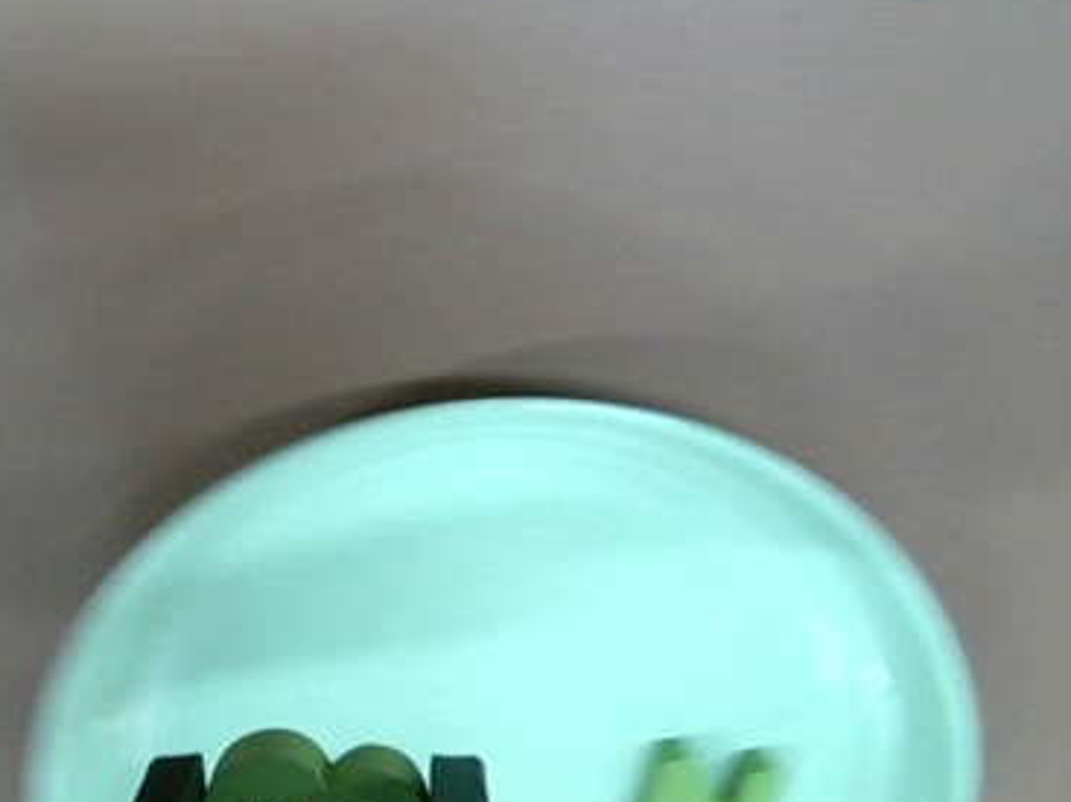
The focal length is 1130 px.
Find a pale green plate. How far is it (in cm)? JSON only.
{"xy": [541, 587], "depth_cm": 24.5}
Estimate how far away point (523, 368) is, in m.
0.231
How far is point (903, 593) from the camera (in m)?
0.223
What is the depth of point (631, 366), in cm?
23.1
